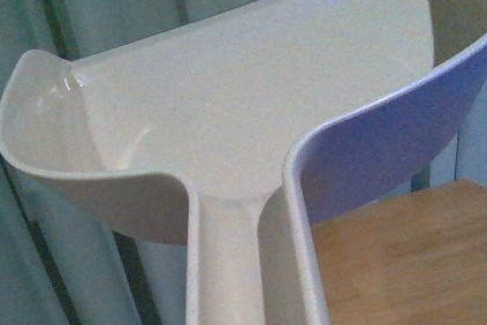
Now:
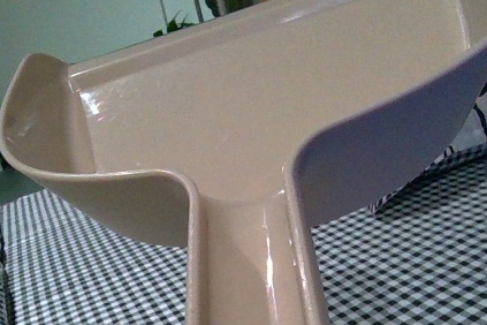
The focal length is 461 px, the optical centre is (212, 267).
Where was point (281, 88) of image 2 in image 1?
[277, 88]
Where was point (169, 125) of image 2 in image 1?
[166, 126]
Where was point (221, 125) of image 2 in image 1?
[218, 126]
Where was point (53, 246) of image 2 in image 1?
hidden
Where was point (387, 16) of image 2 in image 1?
[383, 17]
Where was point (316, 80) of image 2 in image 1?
[312, 80]
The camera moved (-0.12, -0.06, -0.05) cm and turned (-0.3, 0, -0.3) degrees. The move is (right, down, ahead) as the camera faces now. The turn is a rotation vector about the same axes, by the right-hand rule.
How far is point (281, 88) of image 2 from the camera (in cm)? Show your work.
In image 1: (277, 88)
Lens distortion: small
With the camera's turn undone = (277, 88) rotated by (0.3, 0, 0.3) degrees = (278, 86)
Shift in x = 278 - 281 = -3 px, too small to triangulate
Depth by eye ≈ 21.9 cm
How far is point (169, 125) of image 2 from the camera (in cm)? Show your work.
In image 1: (166, 126)
Lens distortion: small
With the camera's turn undone = (166, 126) rotated by (0.3, 0, 0.3) degrees = (167, 123)
Shift in x = 167 - 169 = -2 px, too small to triangulate
Depth by eye ≈ 23.1 cm
